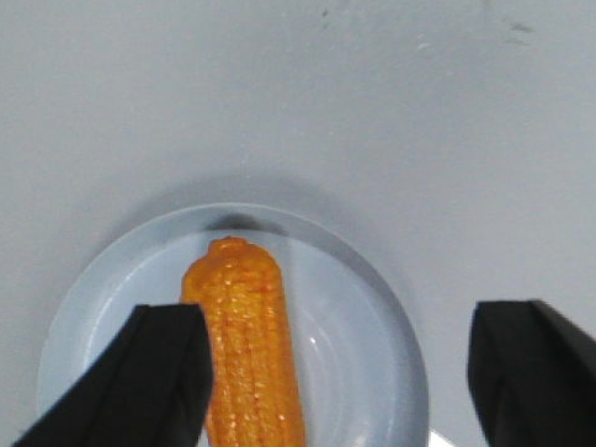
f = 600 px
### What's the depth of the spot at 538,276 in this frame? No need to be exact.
28 cm

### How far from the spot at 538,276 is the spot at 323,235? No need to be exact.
10 cm

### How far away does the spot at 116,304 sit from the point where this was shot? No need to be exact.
30 cm

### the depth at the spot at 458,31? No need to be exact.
28 cm

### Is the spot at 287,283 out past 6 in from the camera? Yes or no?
yes

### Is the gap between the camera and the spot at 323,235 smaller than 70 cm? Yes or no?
yes

